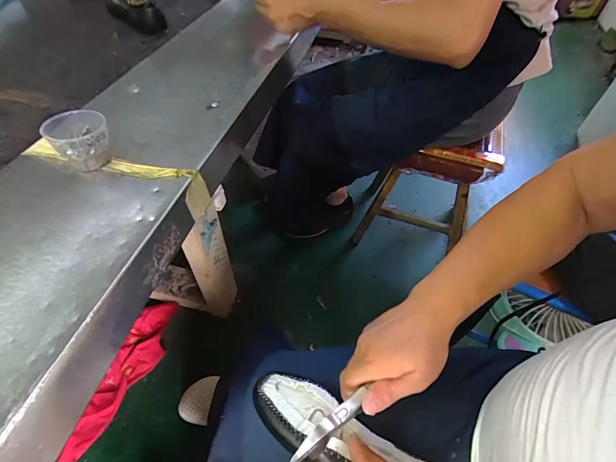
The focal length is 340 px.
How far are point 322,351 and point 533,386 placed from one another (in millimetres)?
261

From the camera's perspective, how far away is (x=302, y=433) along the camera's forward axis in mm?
349

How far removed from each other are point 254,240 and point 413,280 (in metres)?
0.564

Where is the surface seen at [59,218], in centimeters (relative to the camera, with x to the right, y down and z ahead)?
(-26.3, -1.3, 35.9)

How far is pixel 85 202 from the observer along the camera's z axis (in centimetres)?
37.5

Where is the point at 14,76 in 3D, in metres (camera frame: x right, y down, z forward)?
(-0.534, -0.281, 0.617)

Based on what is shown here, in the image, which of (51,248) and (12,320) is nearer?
(12,320)

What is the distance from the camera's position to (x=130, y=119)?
1.546 feet

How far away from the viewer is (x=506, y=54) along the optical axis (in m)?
0.670

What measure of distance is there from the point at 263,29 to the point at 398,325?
0.583 meters

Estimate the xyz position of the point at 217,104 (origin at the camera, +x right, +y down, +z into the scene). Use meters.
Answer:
(-0.136, -0.190, 0.510)

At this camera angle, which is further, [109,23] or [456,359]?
[109,23]

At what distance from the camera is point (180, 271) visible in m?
1.031

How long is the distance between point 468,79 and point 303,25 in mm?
354

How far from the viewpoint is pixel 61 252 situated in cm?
33.3

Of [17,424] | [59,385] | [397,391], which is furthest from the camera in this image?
[397,391]

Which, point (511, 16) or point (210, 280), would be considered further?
point (210, 280)

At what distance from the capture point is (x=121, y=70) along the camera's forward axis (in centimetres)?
64.8

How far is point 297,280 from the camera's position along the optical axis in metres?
1.122

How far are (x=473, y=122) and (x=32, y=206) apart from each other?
2.653 ft

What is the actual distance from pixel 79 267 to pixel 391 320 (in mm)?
309

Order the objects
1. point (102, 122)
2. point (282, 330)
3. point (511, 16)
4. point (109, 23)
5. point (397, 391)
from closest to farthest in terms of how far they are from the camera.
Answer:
point (397, 391) < point (102, 122) < point (511, 16) < point (109, 23) < point (282, 330)

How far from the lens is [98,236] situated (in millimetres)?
347
